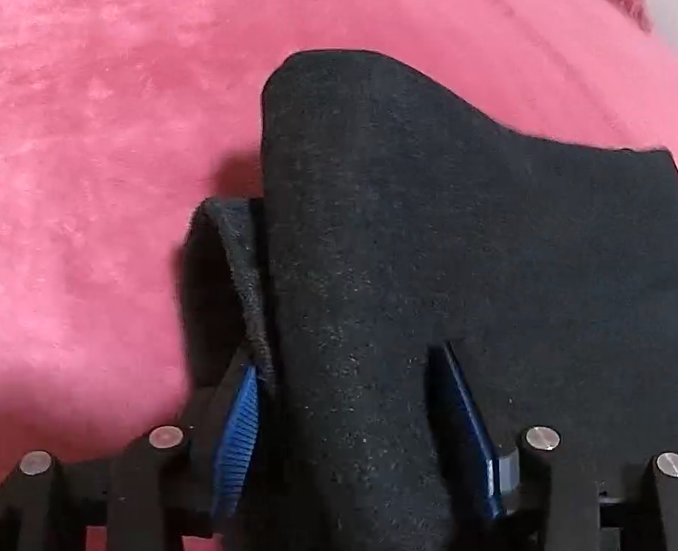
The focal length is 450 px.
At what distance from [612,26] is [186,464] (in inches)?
38.63

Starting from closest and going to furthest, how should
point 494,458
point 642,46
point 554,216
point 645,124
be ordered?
point 494,458 → point 554,216 → point 645,124 → point 642,46

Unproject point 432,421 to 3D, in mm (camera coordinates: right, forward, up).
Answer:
(21, 100, -34)

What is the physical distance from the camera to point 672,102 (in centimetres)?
59.5

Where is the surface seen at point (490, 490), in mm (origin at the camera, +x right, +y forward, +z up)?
(26, 70, -39)

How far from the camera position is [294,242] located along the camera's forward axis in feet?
0.358

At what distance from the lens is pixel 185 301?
159mm

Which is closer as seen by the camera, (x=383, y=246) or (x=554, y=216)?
(x=383, y=246)

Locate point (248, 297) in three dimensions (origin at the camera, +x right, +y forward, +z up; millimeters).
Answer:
(-22, 112, -6)

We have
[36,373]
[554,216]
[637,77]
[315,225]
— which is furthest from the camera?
[637,77]

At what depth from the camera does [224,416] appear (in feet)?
0.280

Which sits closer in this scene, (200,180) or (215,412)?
(215,412)

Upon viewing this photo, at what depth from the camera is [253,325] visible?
0.358ft

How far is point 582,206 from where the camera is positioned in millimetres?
187

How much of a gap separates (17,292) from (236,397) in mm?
112

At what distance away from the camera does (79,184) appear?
167 mm

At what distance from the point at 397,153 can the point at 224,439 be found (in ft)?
0.288

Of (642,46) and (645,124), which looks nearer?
(645,124)

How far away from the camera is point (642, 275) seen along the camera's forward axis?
19.5 centimetres

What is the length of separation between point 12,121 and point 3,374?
12.2 cm

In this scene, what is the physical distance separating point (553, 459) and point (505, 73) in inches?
13.52

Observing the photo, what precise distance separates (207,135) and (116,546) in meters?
0.183

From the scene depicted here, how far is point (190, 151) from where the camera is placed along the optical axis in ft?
0.628
